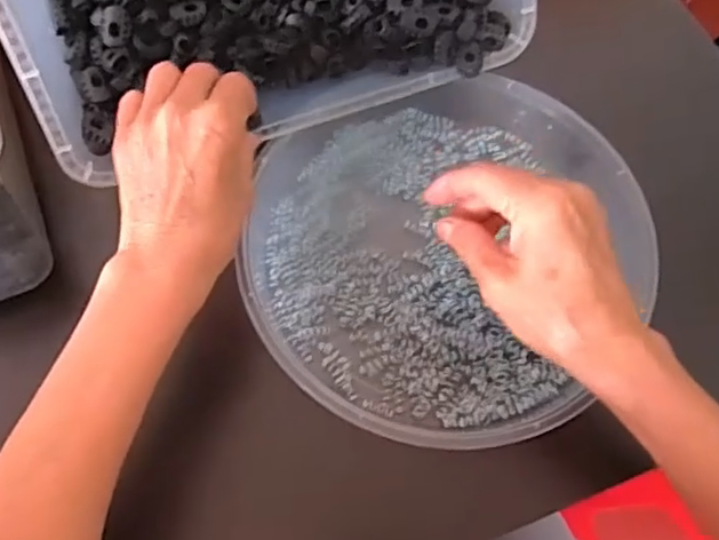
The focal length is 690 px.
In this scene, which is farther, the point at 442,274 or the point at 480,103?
the point at 480,103

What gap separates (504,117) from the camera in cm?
45.0

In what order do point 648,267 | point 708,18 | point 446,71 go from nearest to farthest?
1. point 648,267
2. point 446,71
3. point 708,18

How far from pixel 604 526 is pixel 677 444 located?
695 millimetres

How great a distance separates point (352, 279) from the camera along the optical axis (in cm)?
41.3

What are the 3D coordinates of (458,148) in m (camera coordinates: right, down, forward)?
(0.066, -0.080, 0.452)

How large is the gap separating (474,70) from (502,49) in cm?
3.0

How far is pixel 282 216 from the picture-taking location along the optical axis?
0.430 meters

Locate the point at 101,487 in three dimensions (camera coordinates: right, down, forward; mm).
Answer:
(-112, 94, 299)

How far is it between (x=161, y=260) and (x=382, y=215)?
15.7 centimetres

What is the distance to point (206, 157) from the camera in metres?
0.326

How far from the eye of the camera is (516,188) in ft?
1.046

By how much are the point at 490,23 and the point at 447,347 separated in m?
0.211

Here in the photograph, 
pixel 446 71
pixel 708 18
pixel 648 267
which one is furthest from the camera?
pixel 708 18

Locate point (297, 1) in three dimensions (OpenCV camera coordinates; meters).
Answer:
(-0.039, -0.171, 0.433)

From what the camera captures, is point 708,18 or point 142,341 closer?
point 142,341

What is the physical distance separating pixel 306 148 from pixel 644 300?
0.225m

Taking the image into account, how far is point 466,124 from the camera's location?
46.0 centimetres

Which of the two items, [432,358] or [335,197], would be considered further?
[335,197]

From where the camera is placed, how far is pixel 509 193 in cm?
32.1

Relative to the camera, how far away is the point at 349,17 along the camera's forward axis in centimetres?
42.6

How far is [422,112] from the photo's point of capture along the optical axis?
0.462 metres

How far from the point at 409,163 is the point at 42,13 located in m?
0.235
